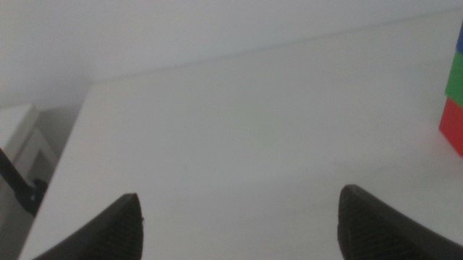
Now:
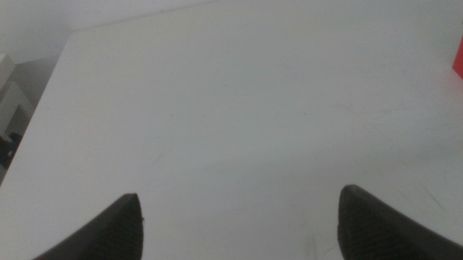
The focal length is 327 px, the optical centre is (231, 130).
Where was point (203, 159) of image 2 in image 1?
[214, 212]
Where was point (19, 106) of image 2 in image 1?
[41, 151]
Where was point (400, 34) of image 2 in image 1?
[391, 94]
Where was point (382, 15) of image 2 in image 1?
[375, 75]
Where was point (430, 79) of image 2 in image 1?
[418, 139]
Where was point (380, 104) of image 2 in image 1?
[373, 163]
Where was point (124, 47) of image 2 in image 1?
[141, 99]
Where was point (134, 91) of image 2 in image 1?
[151, 143]
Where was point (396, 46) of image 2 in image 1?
[388, 106]
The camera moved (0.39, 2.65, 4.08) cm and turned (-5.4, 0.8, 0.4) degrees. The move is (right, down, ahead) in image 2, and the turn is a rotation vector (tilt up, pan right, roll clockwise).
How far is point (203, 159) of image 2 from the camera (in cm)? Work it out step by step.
Same point in image 1: (214, 212)
Lens distortion: small
Corrected for the turn = (214, 212) rotated by (5.4, -0.8, -0.4) degrees = (210, 180)
Shift in y = 180 - 159 = 21 px
Pixels from centre = 180 - 130 = 50 px
Depth = (focal length · move down - pixels from centre · move ahead) / shift = (327 · 2.65 - 50 · 4.08) / 21 = (866.55 - 204) / 21 = 662.55 / 21 = 31.5 cm
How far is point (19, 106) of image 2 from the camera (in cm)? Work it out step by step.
Same point in image 1: (41, 151)
Lens distortion: small
Corrected for the turn = (41, 151) rotated by (5.4, -0.8, -0.4) degrees = (35, 122)
Shift in x = 35 - 19 = 16 px
Pixels from centre = 35 - 231 = -196 px
Depth = (focal length · move right - pixels from centre · move ahead) / shift = (327 · 0.39 - (-196) · 4.08) / 16 = (127.53 - (-799.68)) / 16 = 927.21 / 16 = 58.0 cm
